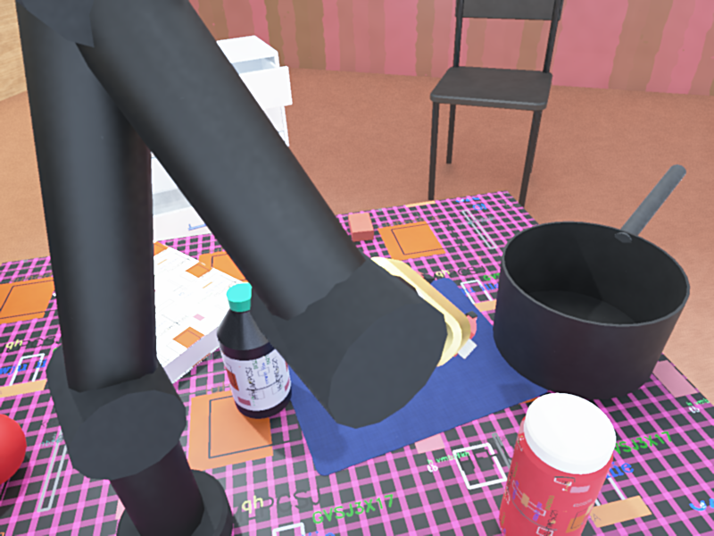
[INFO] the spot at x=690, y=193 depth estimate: 223.7 centimetres
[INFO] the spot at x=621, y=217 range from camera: 210.2 centimetres
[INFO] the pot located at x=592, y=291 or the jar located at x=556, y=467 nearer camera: the jar
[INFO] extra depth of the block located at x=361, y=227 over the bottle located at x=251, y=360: 33.7 centimetres
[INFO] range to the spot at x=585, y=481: 37.1 centimetres
